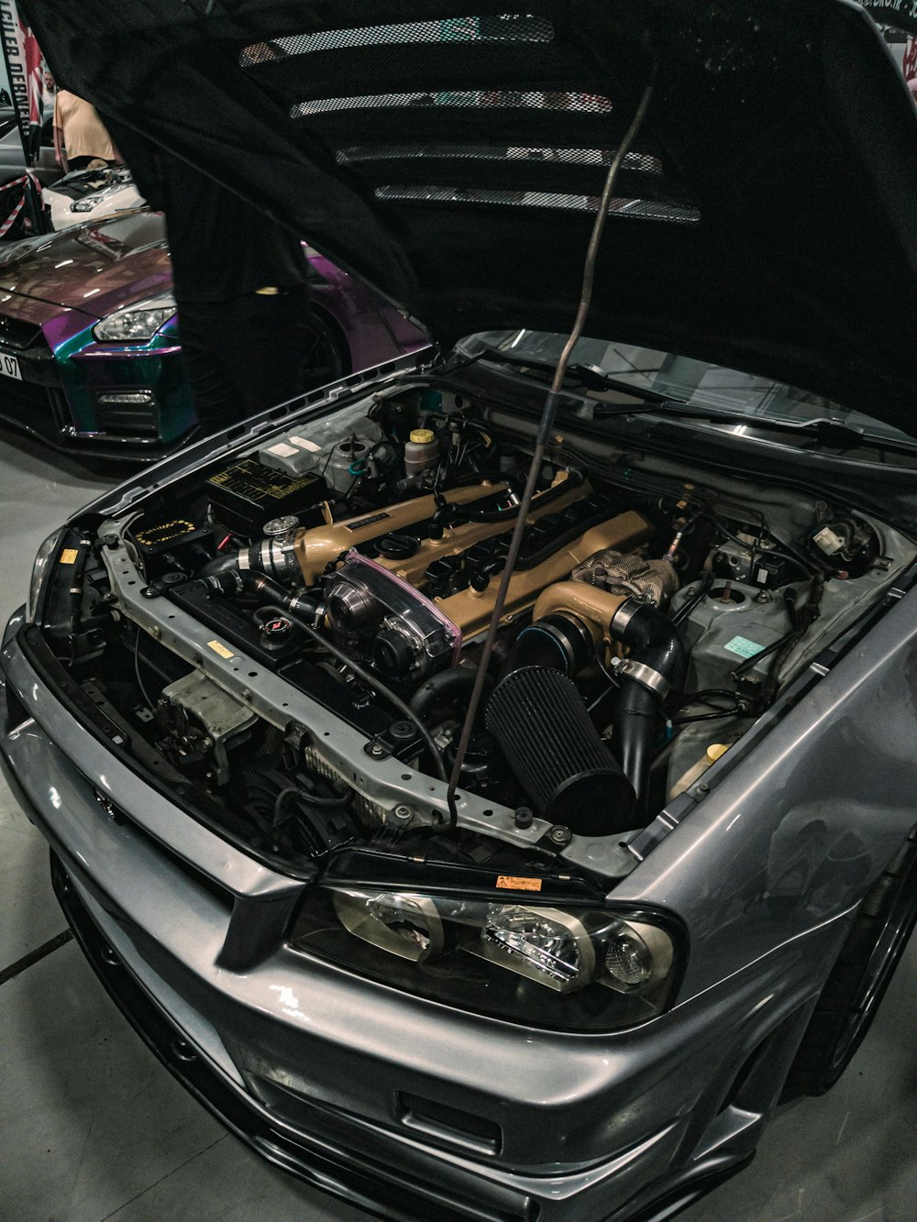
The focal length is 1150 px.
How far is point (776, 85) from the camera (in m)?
1.045
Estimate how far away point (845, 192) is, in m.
1.120
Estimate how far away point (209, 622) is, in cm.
159.3
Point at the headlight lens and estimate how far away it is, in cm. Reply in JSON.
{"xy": [499, 953], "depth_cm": 118.1}
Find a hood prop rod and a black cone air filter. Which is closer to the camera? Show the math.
Hood prop rod: pixel (538, 447), depth ≈ 115.7 cm
Black cone air filter: pixel (559, 753), depth ≈ 132.0 cm
Comparison: 115.7 < 132.0
Answer: hood prop rod
